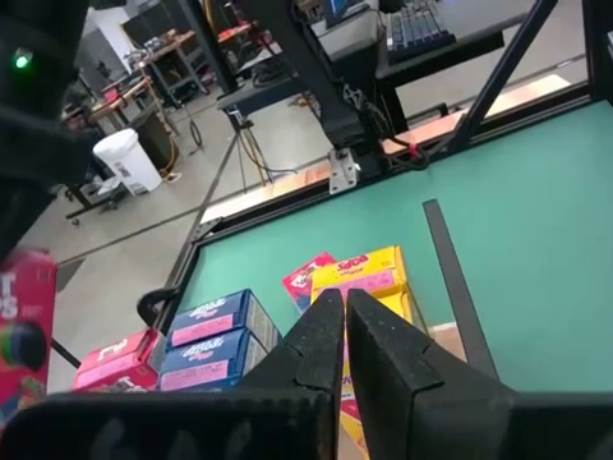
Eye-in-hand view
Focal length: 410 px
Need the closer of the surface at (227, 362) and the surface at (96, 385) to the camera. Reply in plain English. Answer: Measured from the camera, the closer of the surface at (227, 362) and the surface at (96, 385) is the surface at (227, 362).
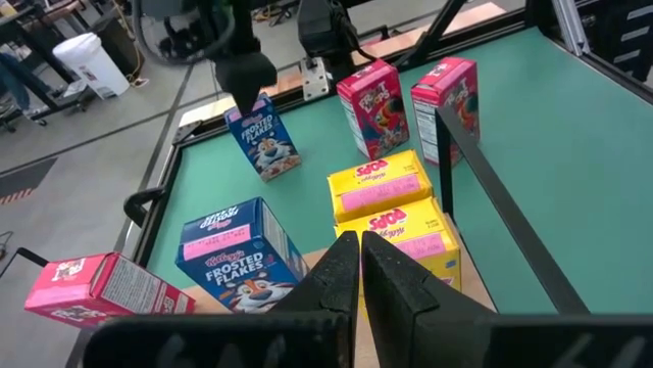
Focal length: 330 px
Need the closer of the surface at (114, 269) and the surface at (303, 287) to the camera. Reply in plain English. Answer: Measured from the camera, the closer of the surface at (114, 269) and the surface at (303, 287) is the surface at (303, 287).
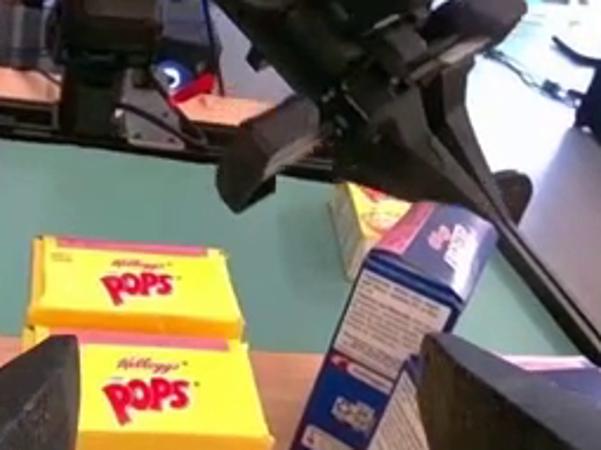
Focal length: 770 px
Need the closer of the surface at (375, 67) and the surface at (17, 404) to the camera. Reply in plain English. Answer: Measured from the camera, the closer of the surface at (375, 67) and the surface at (17, 404) is the surface at (17, 404).
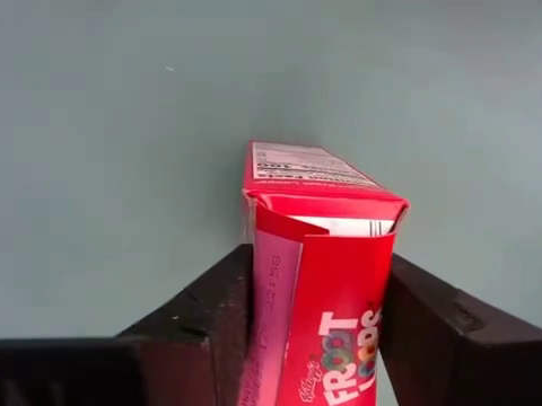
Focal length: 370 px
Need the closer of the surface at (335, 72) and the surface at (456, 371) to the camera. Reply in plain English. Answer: Measured from the camera, the closer of the surface at (335, 72) and the surface at (456, 371) is the surface at (456, 371).
